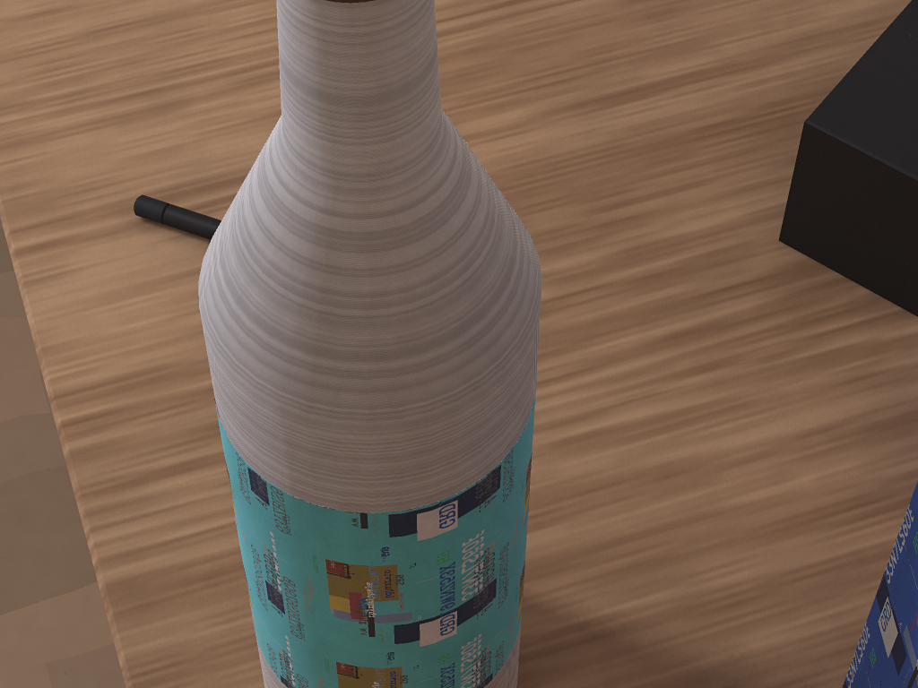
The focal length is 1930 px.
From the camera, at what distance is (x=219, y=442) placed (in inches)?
24.53

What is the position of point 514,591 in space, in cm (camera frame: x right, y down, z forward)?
(1.4, 6.5, 50.7)

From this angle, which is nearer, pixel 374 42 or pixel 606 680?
pixel 374 42

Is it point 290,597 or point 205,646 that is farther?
point 205,646

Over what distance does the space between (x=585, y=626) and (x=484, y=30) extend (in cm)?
25.7

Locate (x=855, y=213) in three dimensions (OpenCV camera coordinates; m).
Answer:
(0.131, -0.043, 0.638)

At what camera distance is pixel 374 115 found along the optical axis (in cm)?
36.2

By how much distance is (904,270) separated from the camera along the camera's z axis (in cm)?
64.2

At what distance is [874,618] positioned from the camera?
17.77 inches

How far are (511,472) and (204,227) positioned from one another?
248 millimetres

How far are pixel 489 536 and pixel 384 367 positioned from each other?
81mm

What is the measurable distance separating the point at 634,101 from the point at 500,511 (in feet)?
0.95

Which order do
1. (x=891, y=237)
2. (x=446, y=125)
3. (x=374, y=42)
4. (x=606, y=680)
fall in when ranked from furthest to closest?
(x=891, y=237), (x=606, y=680), (x=446, y=125), (x=374, y=42)

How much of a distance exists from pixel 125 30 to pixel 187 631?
260mm

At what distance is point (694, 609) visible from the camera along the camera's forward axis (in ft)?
1.93

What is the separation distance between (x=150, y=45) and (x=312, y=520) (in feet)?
1.11

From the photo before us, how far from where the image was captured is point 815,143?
628 mm

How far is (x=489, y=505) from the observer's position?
0.45 meters

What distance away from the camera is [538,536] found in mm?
603

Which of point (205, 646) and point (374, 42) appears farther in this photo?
point (205, 646)

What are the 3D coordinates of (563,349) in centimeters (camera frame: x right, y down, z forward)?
(3.5, 0.2, 64.6)

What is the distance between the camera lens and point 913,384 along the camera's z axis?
2.093 feet

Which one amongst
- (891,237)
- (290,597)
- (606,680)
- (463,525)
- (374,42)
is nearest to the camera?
(374,42)
